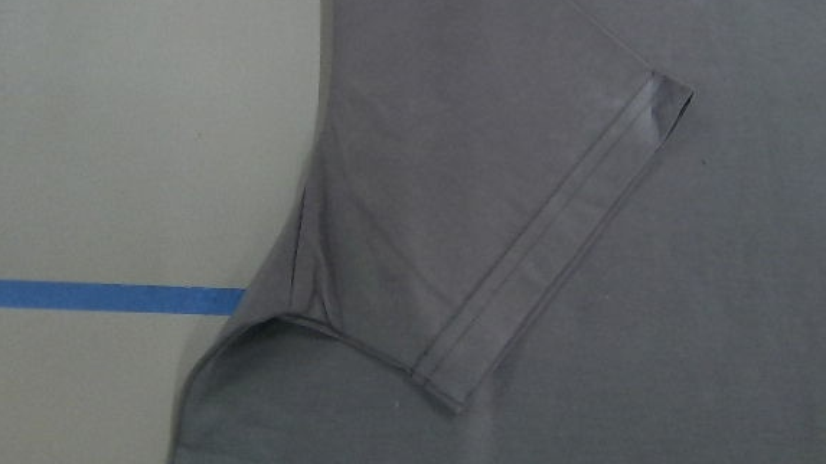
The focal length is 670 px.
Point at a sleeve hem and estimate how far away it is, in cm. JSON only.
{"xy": [479, 335], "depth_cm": 26.2}
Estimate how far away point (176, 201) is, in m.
0.268
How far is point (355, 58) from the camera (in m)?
0.296
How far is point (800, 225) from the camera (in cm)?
29.7
